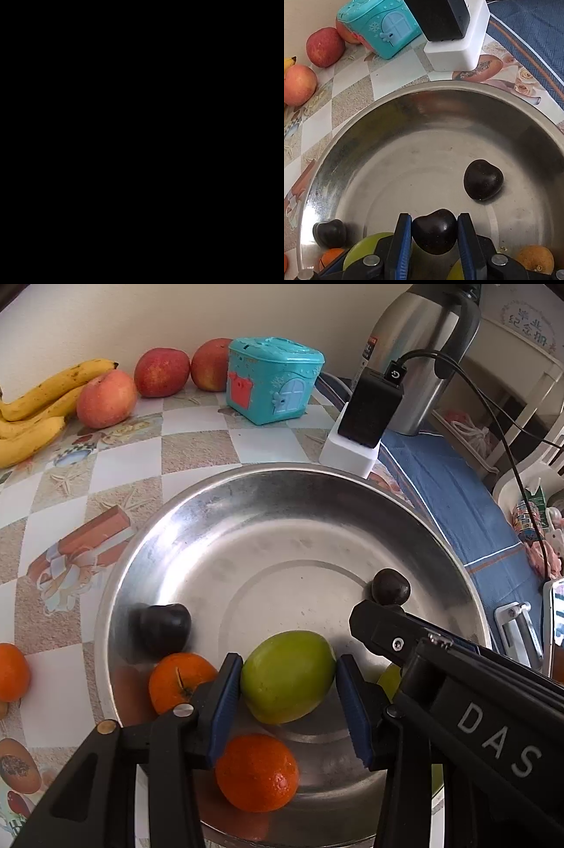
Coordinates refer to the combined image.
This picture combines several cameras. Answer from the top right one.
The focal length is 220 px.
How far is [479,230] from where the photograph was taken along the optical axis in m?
0.135

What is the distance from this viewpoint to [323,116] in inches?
10.96

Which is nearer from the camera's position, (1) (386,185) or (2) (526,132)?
(2) (526,132)

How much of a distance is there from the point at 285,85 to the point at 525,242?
14.88 inches

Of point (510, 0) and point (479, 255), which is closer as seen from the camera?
point (479, 255)

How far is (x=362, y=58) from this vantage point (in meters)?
0.309

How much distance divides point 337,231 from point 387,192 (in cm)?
5.8

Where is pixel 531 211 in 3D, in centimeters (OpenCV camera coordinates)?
(7.1, 4.5, 12.4)

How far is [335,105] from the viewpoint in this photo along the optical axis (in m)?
0.274

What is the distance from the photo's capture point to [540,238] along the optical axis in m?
0.112

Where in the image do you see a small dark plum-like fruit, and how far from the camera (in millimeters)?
[435,236], 106 millimeters

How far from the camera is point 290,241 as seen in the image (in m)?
0.210

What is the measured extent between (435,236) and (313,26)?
45.1 centimetres

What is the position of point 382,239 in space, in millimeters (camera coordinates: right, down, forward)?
(-20, 47, 93)

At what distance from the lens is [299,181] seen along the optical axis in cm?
24.4

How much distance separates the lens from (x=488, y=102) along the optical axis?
145mm

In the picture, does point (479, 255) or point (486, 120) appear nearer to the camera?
point (479, 255)
